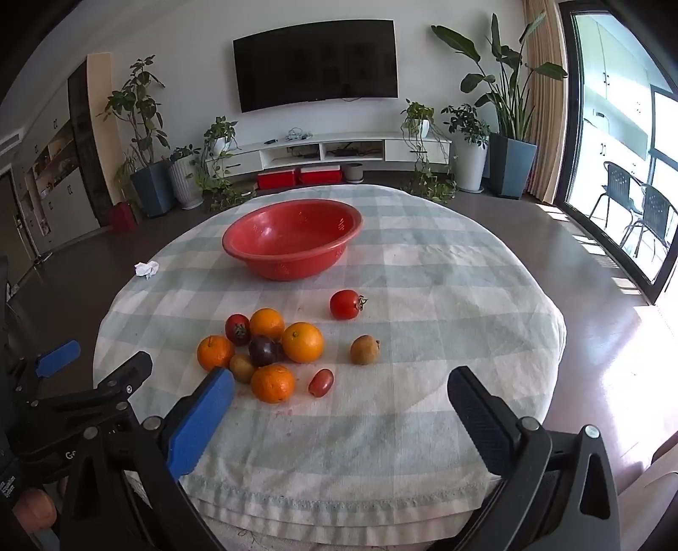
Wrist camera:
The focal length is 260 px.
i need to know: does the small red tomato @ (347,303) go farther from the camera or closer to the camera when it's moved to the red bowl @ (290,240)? Farther
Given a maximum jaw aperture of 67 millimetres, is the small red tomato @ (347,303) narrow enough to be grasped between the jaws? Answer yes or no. Yes
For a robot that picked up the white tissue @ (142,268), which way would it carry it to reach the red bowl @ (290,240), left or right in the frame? Right
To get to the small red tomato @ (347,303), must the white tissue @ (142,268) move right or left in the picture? Right
